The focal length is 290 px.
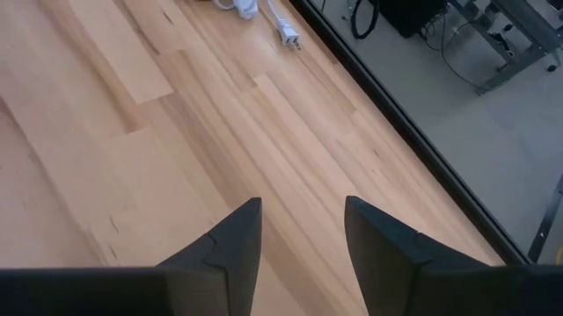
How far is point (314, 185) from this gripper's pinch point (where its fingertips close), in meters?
0.222

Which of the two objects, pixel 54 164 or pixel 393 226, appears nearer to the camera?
pixel 393 226

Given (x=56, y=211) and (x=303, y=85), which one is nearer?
(x=56, y=211)

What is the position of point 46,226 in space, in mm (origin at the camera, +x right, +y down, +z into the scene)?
(-182, 53, 220)

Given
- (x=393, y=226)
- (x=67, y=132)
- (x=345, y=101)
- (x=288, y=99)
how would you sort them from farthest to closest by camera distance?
(x=345, y=101), (x=288, y=99), (x=67, y=132), (x=393, y=226)

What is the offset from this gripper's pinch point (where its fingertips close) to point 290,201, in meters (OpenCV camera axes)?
(0.002, 0.027, 0.200)

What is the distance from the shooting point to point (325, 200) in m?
0.326

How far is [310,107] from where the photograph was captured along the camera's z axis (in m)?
0.378

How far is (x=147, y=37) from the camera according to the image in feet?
1.072

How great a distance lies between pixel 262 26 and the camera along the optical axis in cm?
40.7

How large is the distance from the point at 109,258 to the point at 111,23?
25.6 cm

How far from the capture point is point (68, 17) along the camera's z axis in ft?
0.985

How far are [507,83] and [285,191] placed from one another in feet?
10.640

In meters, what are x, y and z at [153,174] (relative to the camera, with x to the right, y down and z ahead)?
(-0.118, 0.014, 0.266)

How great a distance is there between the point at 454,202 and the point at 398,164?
0.103m

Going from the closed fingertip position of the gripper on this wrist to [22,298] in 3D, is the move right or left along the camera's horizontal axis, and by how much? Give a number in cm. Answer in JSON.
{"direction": "left", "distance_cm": 4.2}

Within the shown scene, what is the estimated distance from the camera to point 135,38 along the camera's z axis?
0.321m

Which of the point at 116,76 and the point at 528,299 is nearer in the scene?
the point at 528,299

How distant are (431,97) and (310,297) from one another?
86.91 inches

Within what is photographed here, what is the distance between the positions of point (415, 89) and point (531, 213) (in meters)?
1.185

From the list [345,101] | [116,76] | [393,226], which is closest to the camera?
[393,226]

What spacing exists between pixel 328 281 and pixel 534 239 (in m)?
2.316

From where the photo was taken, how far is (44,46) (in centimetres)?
27.9

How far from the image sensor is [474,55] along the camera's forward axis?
2.605 metres

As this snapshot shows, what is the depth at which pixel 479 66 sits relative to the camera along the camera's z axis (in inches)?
101.23

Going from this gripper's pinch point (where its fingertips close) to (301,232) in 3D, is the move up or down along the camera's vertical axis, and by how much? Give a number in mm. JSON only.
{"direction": "down", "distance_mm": 58}

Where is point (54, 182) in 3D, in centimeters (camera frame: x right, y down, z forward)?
(-18.7, 1.9, 23.4)
